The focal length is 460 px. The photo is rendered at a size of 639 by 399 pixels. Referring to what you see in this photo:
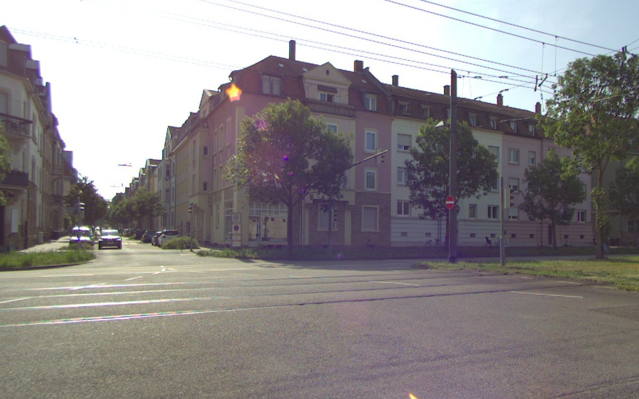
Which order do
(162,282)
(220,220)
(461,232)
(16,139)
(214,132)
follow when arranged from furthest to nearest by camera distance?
(461,232) > (214,132) > (220,220) > (16,139) > (162,282)

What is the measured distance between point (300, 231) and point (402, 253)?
34.0 feet

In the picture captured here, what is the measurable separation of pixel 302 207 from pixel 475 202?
2107 centimetres

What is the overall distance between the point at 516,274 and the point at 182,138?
50.4 metres

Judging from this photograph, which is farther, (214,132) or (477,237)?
(477,237)

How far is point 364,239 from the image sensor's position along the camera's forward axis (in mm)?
42164

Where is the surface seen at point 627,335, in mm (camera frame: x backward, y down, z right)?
(-6391, 1859, 4392)

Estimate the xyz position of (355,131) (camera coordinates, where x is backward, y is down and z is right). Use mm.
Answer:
(-42404, -5962, 3376)

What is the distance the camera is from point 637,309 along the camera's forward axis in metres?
8.27

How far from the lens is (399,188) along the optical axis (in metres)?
44.3

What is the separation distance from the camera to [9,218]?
3157cm

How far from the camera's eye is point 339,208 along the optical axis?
40854mm

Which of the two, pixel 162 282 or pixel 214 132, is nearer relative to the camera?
pixel 162 282

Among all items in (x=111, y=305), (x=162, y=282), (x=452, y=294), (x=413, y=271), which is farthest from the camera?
(x=413, y=271)

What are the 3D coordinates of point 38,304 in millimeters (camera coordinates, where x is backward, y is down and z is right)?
(-7908, 1753, -4895)

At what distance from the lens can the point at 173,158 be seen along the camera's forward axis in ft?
216

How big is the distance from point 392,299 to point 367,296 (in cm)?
54

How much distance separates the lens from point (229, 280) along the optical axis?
39.3ft

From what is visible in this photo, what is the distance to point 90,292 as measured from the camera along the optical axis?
9492 millimetres

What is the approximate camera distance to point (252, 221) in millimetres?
42136

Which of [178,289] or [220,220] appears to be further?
[220,220]

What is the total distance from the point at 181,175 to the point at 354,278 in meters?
51.8

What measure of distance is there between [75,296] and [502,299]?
8.35 m
